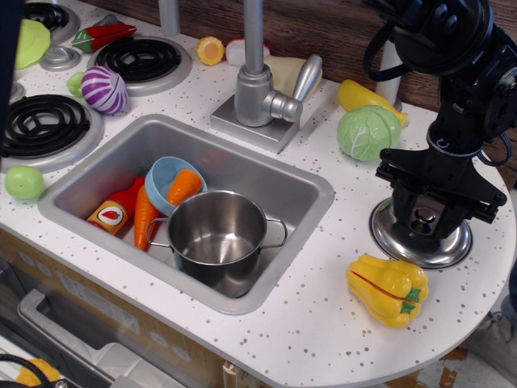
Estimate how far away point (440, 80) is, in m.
0.33
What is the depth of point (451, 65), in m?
0.24
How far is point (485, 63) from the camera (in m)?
0.28
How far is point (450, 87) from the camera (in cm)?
34.6
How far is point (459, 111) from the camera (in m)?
0.33
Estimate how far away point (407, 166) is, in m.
0.40
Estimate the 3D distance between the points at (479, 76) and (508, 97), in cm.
4.5
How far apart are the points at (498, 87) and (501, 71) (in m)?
0.01
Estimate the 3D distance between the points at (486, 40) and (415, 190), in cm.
19.8
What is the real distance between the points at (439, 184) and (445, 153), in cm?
4.5
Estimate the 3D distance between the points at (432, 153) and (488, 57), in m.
0.11
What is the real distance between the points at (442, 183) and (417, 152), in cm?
3.8
